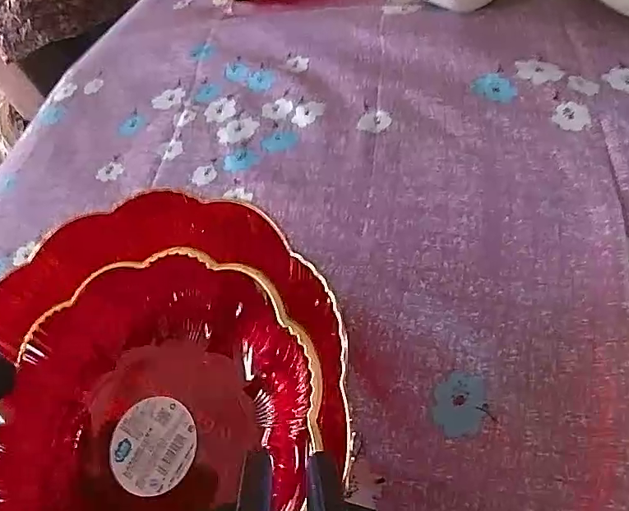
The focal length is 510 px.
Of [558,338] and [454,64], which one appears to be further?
[454,64]

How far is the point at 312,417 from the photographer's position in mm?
147

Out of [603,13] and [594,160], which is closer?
[594,160]

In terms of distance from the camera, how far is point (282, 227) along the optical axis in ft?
0.79

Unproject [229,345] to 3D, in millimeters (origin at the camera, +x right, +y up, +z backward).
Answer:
(-34, -36, -200)

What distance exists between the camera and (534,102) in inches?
9.35

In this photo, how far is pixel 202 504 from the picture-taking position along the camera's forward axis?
0.554 ft

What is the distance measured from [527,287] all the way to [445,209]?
0.05m

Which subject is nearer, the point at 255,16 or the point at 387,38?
the point at 387,38

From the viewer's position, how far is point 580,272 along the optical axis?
0.593ft

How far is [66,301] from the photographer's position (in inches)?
8.32

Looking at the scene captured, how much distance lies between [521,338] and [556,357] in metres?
0.01

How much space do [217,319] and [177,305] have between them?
2.1 cm

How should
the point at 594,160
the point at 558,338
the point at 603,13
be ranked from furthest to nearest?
the point at 603,13, the point at 594,160, the point at 558,338

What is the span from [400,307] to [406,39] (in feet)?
0.62

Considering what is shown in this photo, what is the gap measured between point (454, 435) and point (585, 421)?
0.156 ft

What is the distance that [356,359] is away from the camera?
0.19 metres

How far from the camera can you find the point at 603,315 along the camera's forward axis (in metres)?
0.17

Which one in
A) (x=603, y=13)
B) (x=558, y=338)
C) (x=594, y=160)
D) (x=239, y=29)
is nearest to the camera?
(x=558, y=338)

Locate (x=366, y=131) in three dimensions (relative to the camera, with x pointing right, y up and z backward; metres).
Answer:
(0.028, 0.066, -0.261)

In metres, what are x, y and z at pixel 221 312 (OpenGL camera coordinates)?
(-0.038, -0.023, -0.201)

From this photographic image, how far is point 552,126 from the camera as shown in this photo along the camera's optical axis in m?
0.23

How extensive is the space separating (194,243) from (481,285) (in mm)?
117
